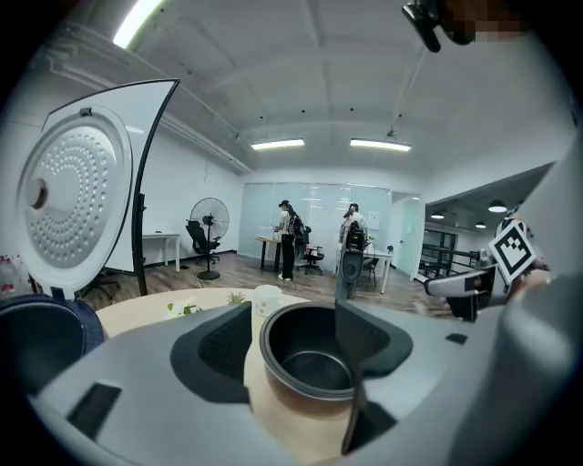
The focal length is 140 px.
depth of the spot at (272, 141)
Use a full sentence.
Measured from the camera, the spot at (272, 141) is 261.8 centimetres away.
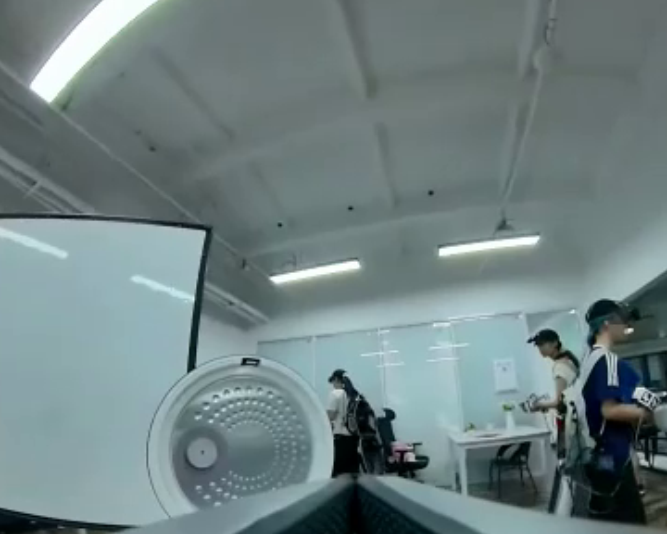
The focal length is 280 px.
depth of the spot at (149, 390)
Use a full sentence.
Measured from the camera, the spot at (149, 390) is 60.4 centimetres away.
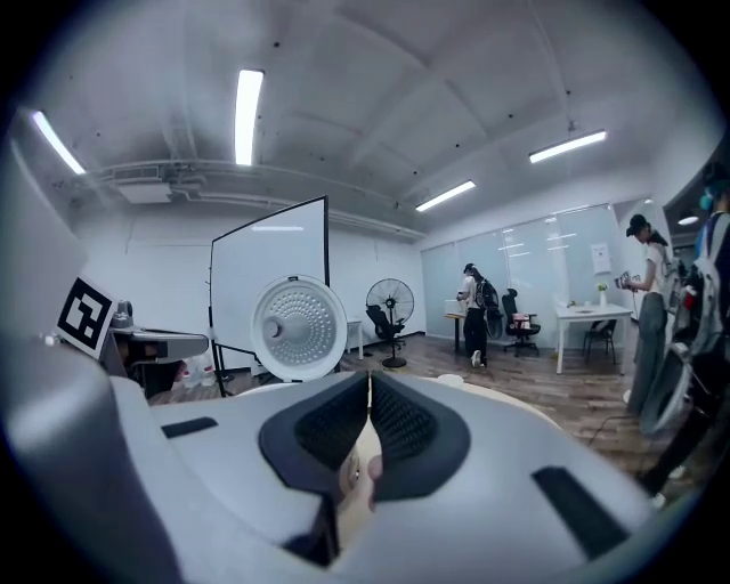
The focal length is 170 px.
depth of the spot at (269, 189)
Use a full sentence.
Measured from the camera, the spot at (269, 189) is 265.0 centimetres away.
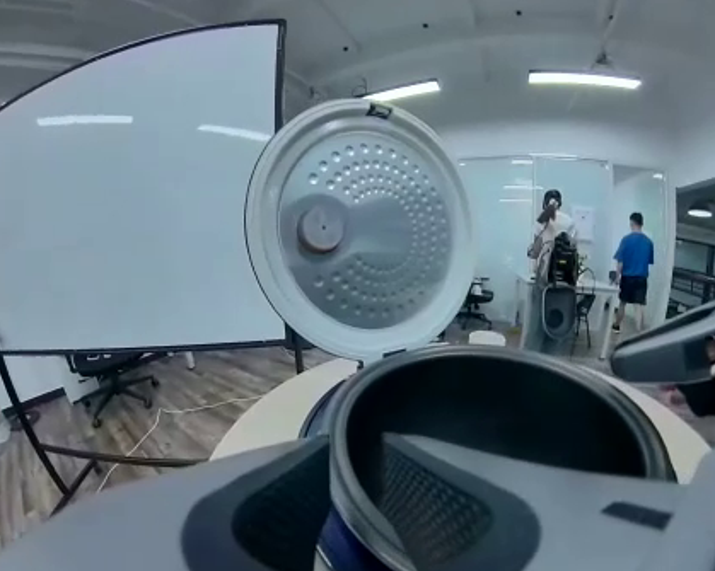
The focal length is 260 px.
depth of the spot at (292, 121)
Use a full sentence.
Measured from the camera, the spot at (292, 121) is 20.4 centimetres away.
